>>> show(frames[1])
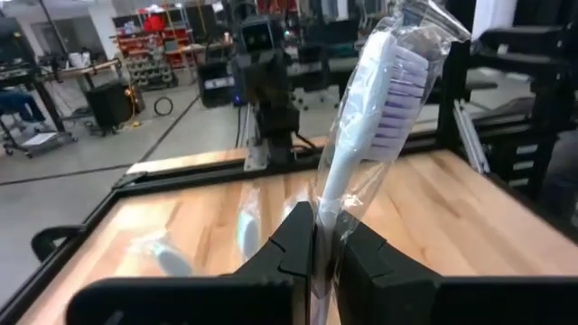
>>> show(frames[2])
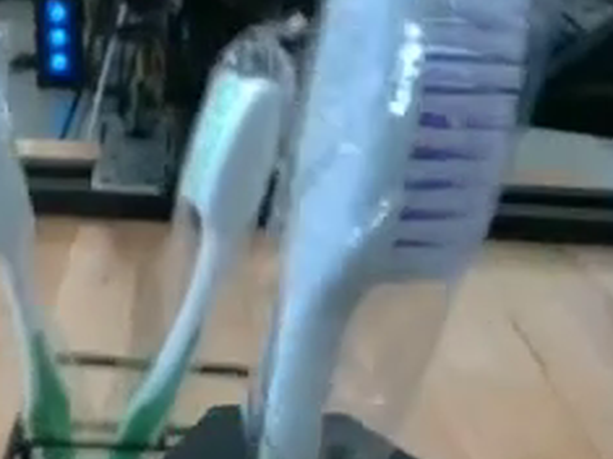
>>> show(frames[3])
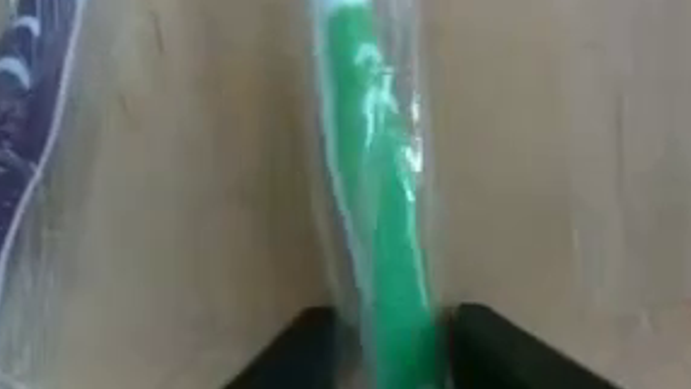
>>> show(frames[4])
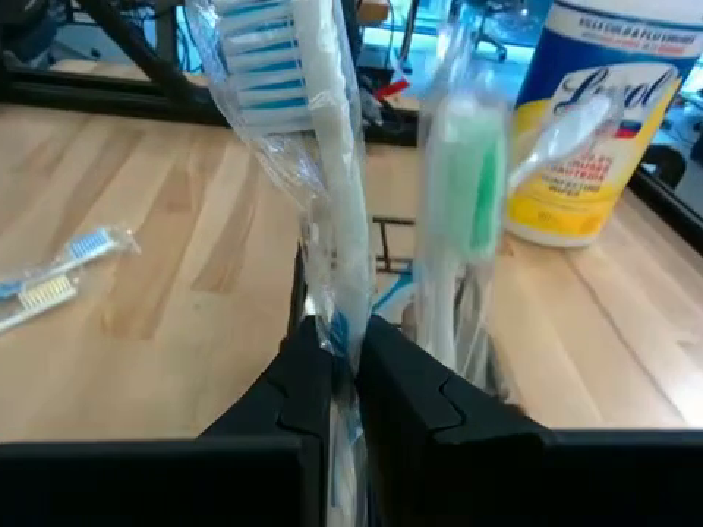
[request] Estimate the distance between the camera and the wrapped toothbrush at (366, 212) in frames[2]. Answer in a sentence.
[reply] It's about 9.2cm away.
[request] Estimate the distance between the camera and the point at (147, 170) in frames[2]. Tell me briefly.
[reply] Somewhere near 61.4cm.
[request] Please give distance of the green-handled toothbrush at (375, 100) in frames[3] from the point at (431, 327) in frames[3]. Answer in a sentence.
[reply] My estimate is 3.0cm.
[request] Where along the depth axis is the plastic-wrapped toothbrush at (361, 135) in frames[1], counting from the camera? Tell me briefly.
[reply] Close to 8.5cm.
